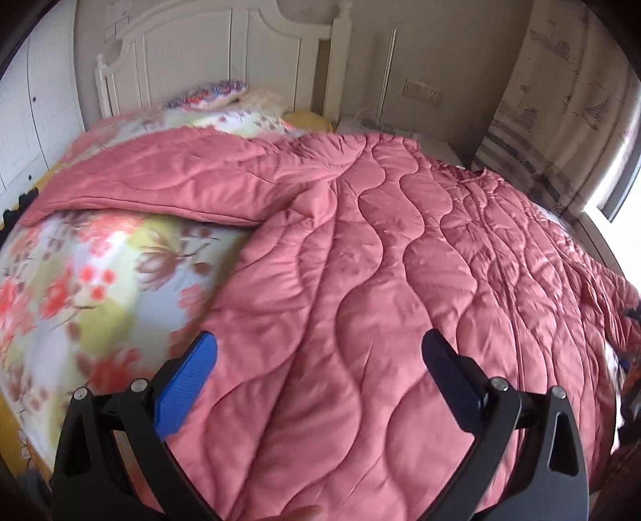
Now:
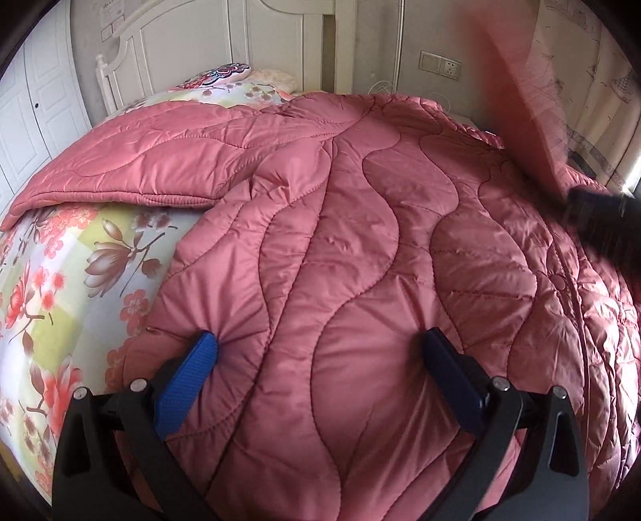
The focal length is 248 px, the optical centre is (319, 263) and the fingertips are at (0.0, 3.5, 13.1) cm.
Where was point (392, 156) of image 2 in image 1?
[379, 194]
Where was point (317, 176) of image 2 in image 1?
[330, 211]
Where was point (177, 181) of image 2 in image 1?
[225, 205]
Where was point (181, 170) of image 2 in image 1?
[228, 196]
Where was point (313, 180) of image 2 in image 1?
[327, 213]
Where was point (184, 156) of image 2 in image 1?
[229, 185]
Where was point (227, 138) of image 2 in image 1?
[260, 173]
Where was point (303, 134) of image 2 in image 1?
[316, 175]
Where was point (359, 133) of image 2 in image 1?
[355, 174]
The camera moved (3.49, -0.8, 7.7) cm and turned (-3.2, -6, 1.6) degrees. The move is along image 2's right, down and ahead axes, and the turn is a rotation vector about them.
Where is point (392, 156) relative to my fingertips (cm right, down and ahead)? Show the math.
Match in image 1: (379, 194)
Lens distortion: too large to triangulate
Depth: about 19.5 cm
Right of the camera: about 6.3 cm
Down from the camera: about -9.3 cm
From the fingertips = (right, down, depth) - fingertips = (6.3, -9.3, 19.5) - (0.0, 3.5, 13.1) = (6.3, -12.8, 6.4) cm
Is that point where the fingertips would close? no
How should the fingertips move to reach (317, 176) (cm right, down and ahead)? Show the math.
Match in image 1: (330, 211)
Lens distortion: small
Without the rotation = (330, 211) rotated by (3.2, 6, -1.6) degrees = (355, 195)
Shift in x = 355 - 317 = 38 px
Pixels from centre = 355 - 319 = 36 px
Depth = (focal length * move right - pixels from centre * move ahead) / shift = (248 * 3.49 - 36 * 7.7) / 38 = (865.52 - 277.2) / 38 = 588.32 / 38 = 15.5 cm
Right of the camera: about -0.1 cm
Down from the camera: about -5.7 cm
From the fingertips = (right, down, depth) - fingertips = (-0.1, -5.7, 15.5) - (0.0, 3.5, 13.1) = (-0.1, -9.2, 2.4) cm
Is that point where the fingertips would close? no
